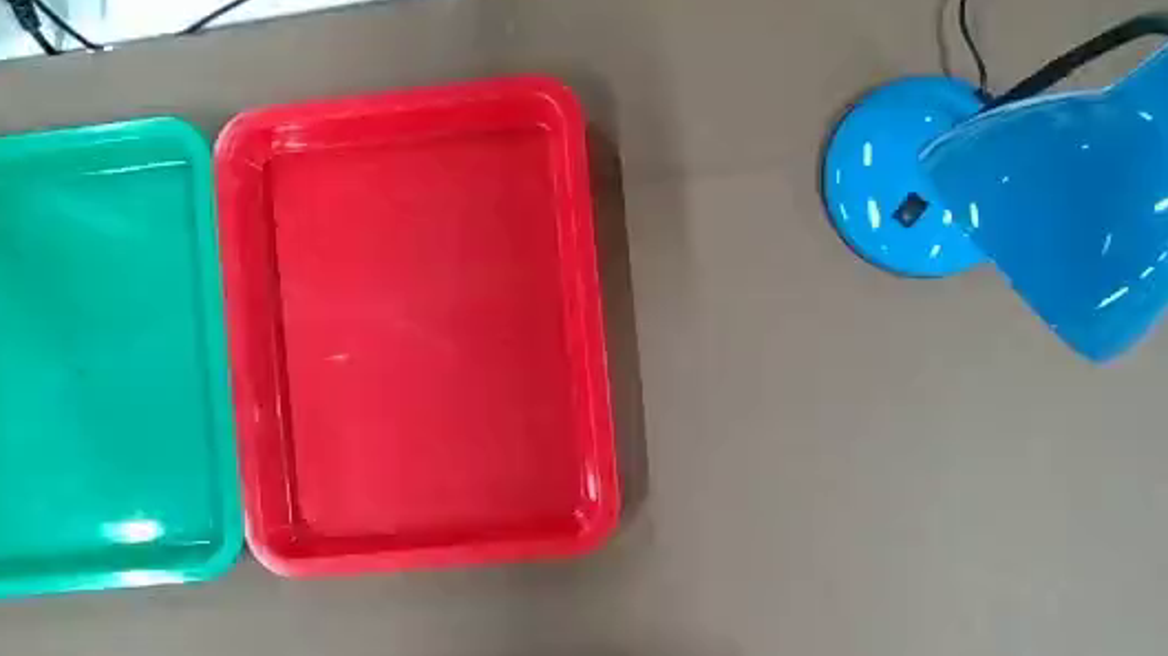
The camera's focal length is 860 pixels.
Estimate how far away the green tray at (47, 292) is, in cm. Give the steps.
Physical size ≈ 32.6 cm
Edges: (34, 136), (72, 587)
Size in pixels = sqrt((72 - 34)^2 + (587 - 136)^2) = 453 px
Depth = focal length * physical size / size in pixels = 860 * 32.6 / 453 = 61.9 cm
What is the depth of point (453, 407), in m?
0.618
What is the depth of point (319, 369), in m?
0.625
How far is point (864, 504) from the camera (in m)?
0.600
